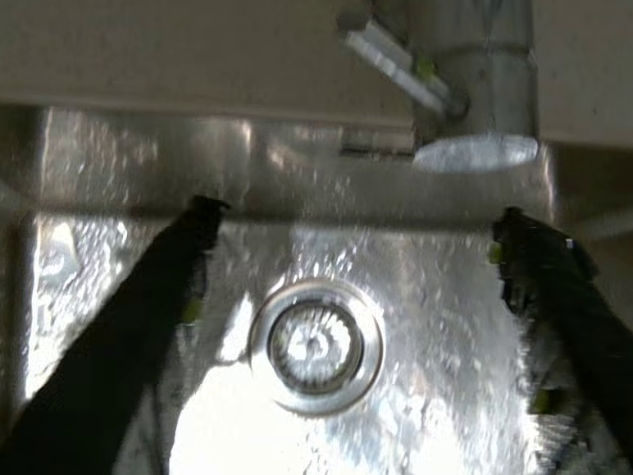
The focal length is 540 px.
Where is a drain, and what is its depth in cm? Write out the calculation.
Position in the image: (316, 344)
Opposite edges: (316, 280), (316, 413)
Apparent span = 413 - 280 = 133 px
Actual span: about 11.3 cm
Depth = focal length * actual span / apparent span = 540 * 11.3 / 133 = 45.9 cm
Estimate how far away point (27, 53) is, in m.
0.23
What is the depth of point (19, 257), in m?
0.41
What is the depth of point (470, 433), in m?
0.47
